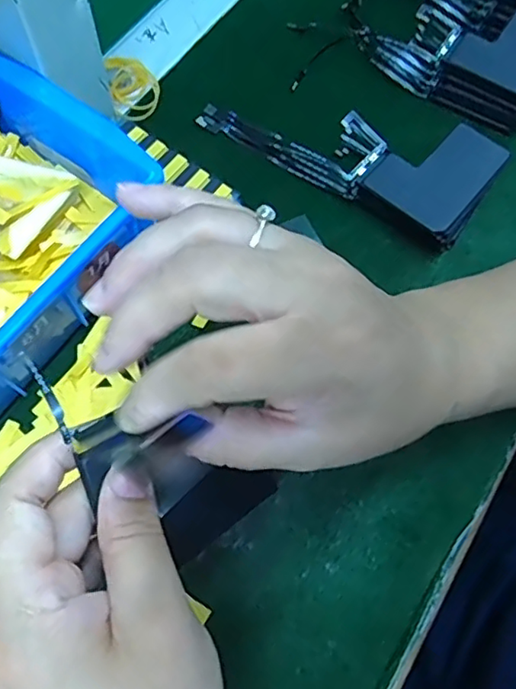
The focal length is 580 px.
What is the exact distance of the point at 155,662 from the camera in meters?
0.161

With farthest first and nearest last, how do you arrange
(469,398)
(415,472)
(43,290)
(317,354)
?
(415,472)
(43,290)
(469,398)
(317,354)

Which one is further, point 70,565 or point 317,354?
point 70,565

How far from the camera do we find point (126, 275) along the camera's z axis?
180 mm

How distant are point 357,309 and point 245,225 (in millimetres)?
44

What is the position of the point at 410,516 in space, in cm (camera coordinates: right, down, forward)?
(7.4, 8.4, 29.0)

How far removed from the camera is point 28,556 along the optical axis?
0.543 ft

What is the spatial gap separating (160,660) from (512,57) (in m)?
0.409

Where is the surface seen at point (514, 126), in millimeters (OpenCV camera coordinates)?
(164, -140, 370)

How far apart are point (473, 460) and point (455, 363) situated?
0.382ft

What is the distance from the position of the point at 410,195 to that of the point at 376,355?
0.188 metres

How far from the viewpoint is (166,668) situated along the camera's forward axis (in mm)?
161

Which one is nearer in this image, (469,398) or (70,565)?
(70,565)

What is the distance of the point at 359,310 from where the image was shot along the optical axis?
17.1cm

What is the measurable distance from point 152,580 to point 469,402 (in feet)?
0.413

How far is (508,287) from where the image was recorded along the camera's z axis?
247 millimetres

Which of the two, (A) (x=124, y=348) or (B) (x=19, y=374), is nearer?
(A) (x=124, y=348)

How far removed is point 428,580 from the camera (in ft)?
0.914

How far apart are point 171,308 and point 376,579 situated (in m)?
0.182

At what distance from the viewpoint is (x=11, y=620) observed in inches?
6.15

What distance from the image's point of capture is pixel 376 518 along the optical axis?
0.289 m

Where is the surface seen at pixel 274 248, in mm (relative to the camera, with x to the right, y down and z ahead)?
(5, -29, 177)

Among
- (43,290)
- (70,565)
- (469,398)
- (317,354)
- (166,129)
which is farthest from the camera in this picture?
(166,129)
